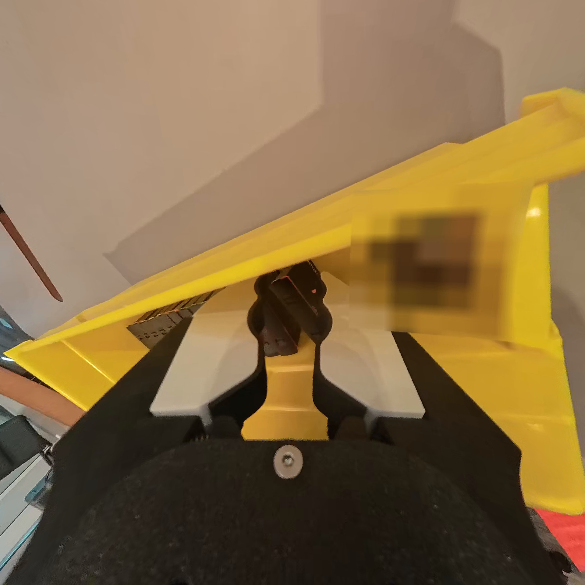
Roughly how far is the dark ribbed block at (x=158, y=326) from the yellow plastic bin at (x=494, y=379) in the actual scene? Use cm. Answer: approximately 22.0 cm
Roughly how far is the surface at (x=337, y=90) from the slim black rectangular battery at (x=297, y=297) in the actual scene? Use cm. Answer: approximately 10.1 cm
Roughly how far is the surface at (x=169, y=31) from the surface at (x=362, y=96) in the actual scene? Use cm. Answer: approximately 9.8 cm
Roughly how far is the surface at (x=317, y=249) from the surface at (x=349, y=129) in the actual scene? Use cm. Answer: approximately 10.4 cm
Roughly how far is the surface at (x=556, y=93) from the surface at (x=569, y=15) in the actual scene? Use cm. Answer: approximately 5.1 cm
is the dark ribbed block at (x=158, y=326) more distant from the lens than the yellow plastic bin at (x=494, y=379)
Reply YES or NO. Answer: YES
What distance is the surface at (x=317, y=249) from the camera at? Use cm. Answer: approximately 4.7 cm
